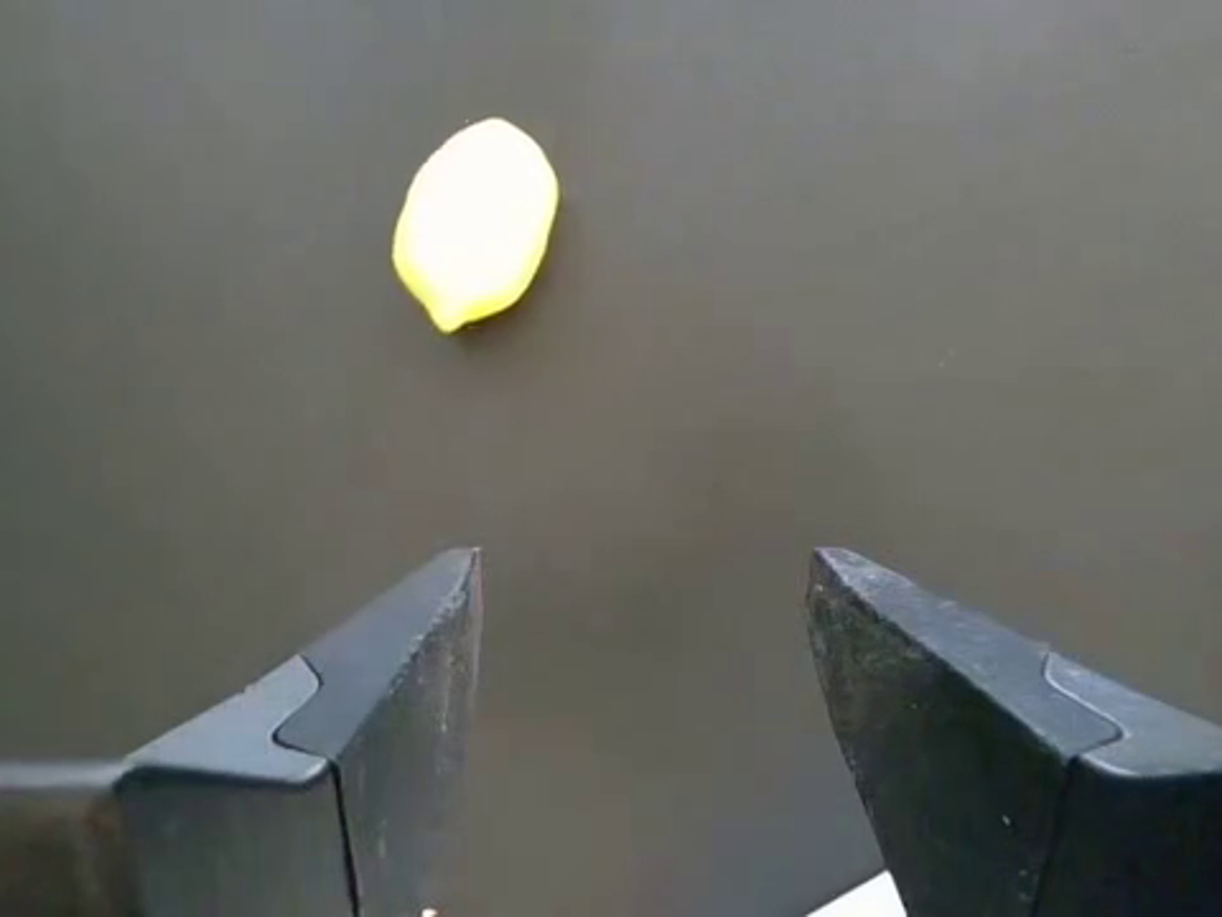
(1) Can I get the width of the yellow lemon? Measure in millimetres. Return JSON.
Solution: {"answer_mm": 65}
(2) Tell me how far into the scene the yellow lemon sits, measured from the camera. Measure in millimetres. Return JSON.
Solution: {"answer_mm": 272}
